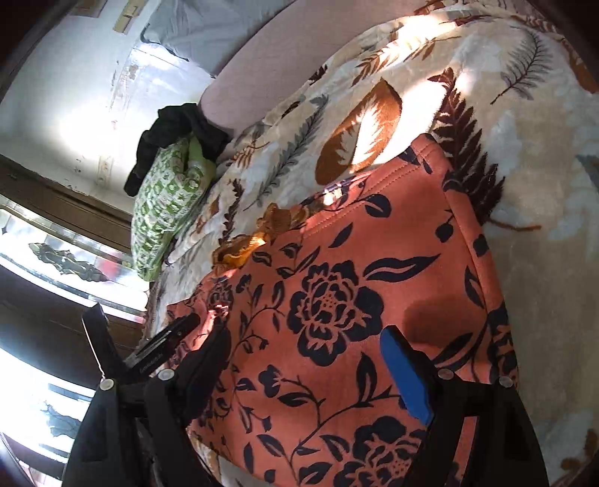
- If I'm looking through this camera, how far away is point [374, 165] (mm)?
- 207mm.
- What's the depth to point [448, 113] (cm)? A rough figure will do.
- 15cm.
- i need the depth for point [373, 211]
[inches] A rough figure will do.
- 6in.
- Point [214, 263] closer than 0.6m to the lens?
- Yep.
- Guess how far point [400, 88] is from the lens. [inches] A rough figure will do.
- 8in.
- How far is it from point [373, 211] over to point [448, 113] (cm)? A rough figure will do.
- 14cm.
